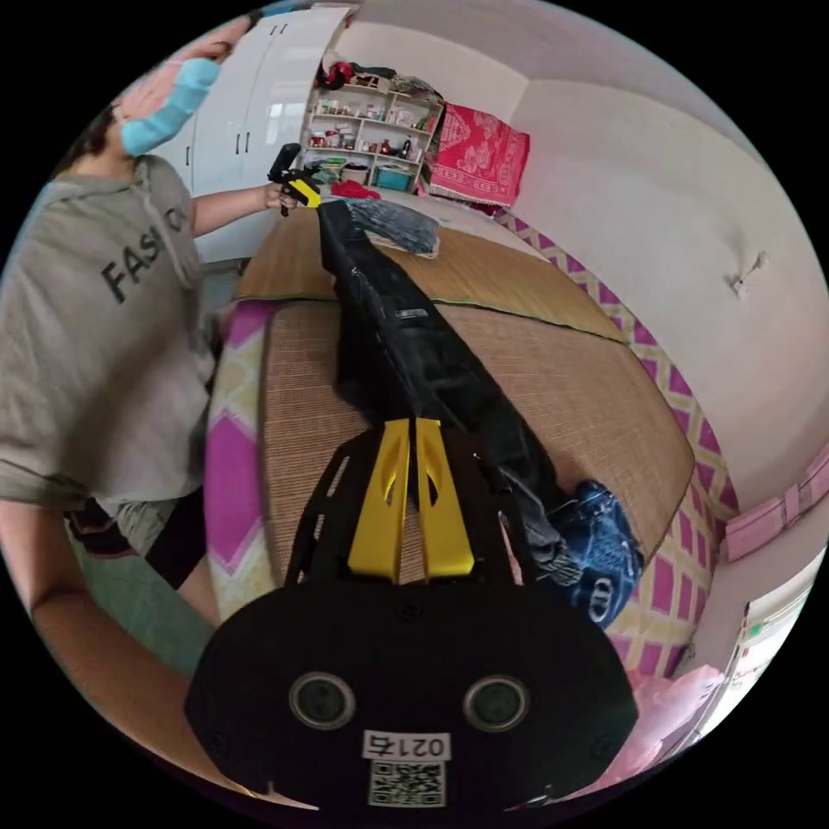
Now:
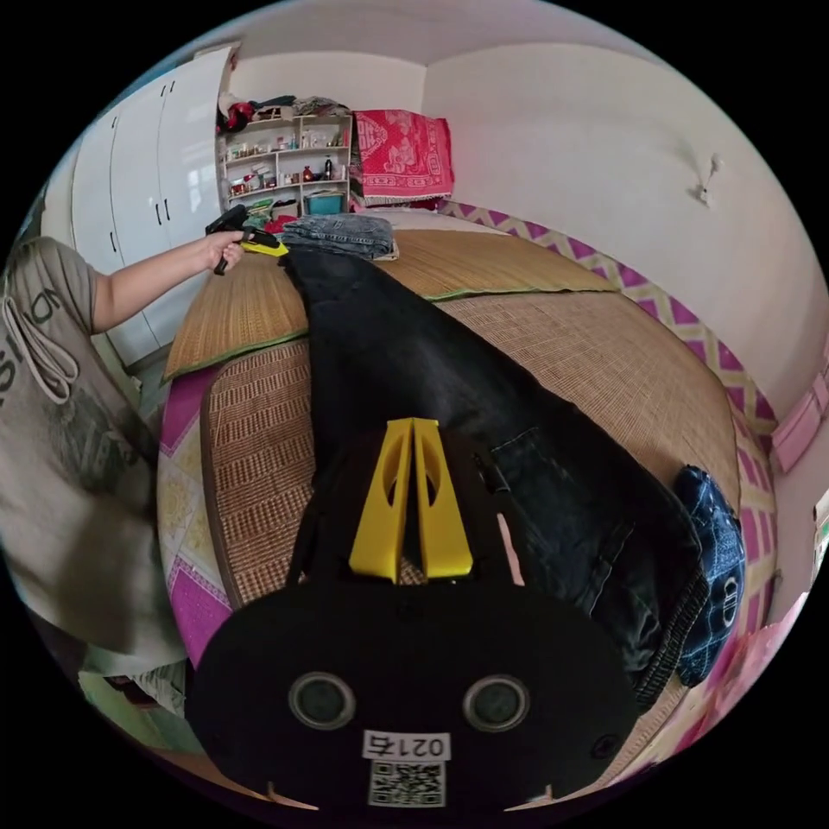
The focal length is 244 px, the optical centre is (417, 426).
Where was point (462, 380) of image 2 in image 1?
[436, 364]
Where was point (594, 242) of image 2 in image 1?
[621, 293]
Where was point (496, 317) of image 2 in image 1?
[487, 328]
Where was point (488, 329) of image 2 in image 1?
[476, 337]
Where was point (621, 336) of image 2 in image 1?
[599, 379]
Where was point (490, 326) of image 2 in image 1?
[479, 335]
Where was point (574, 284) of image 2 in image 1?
[580, 324]
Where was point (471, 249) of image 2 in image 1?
[502, 267]
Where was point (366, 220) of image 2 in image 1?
[419, 218]
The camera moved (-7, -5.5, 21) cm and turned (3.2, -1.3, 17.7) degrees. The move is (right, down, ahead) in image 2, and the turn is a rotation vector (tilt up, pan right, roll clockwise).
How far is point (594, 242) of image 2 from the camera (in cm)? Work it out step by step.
Match in image 1: (621, 293)
Lens distortion: too large to triangulate
Depth by eye ≈ 141.1 cm
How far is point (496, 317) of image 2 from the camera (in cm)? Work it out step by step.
Match in image 1: (487, 328)
Lens distortion: too large to triangulate
Depth by eye ≈ 70.6 cm
